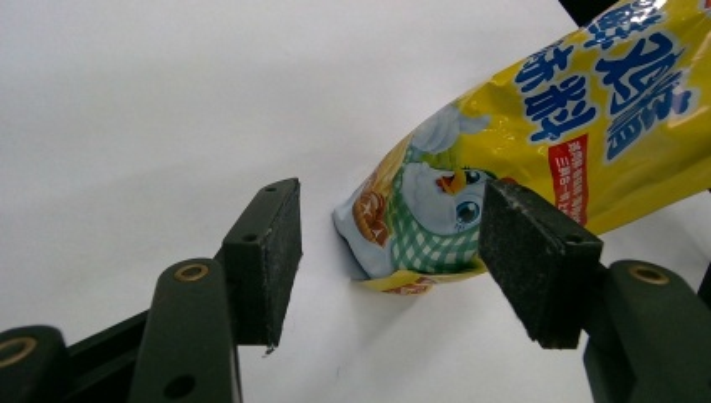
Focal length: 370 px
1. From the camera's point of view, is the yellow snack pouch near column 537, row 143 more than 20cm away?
nope
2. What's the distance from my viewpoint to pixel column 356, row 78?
Pixel column 356, row 78 sits about 26.4cm away.
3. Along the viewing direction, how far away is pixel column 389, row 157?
Its depth is about 18.5cm.
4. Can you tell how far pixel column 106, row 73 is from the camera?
Approximately 17.9cm.
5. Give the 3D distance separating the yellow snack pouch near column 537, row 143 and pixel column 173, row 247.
It's about 15.5cm.
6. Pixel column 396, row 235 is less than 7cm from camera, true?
nope
